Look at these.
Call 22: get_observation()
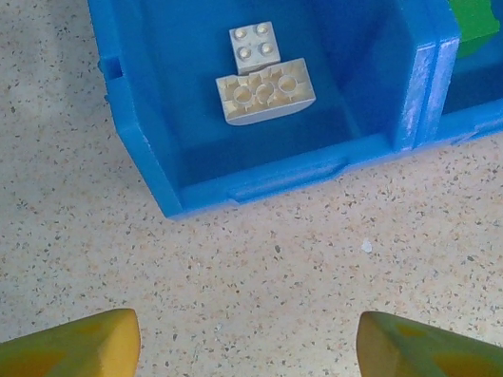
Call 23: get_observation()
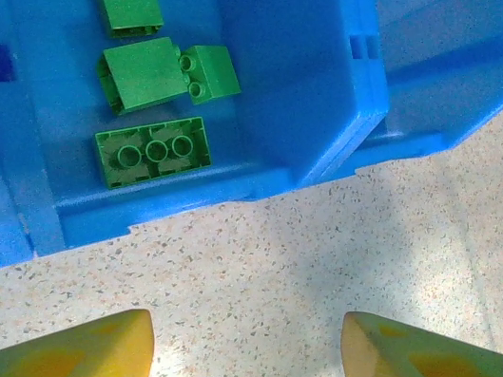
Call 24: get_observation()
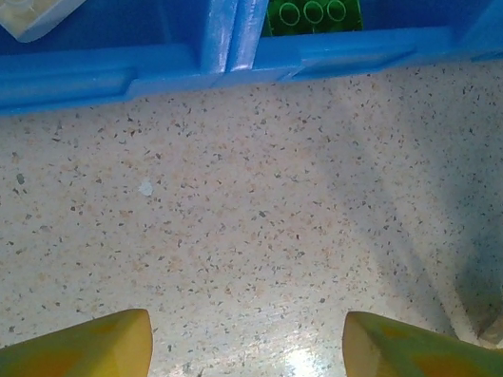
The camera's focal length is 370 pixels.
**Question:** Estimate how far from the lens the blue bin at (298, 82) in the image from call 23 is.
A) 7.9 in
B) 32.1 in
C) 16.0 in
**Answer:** A

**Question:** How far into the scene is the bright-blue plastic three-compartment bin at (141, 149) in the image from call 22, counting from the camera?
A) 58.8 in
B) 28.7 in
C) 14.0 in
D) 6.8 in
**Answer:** D

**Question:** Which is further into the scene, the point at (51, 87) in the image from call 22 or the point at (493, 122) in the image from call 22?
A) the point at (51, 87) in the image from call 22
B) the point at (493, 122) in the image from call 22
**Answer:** A

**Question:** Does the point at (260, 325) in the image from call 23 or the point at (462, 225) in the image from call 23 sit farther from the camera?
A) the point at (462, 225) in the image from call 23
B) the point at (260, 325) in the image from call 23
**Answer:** A

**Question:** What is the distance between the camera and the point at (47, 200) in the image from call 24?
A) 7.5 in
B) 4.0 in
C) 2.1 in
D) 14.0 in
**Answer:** A

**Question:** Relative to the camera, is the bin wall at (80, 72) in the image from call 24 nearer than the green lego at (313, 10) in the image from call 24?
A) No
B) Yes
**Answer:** B

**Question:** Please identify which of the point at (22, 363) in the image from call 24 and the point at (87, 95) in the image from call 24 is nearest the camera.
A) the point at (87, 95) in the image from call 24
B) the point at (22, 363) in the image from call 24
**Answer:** B

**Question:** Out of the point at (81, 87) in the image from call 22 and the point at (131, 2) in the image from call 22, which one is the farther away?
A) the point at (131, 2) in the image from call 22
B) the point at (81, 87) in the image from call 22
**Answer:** B

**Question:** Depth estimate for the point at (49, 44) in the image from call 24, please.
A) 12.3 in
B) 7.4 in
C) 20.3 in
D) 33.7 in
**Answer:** B

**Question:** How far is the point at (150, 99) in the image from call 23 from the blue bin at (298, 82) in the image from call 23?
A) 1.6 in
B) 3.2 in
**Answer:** B

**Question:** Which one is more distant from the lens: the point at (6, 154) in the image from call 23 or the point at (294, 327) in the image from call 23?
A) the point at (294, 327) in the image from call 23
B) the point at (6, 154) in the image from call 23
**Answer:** A

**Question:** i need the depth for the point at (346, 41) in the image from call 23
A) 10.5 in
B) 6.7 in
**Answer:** B

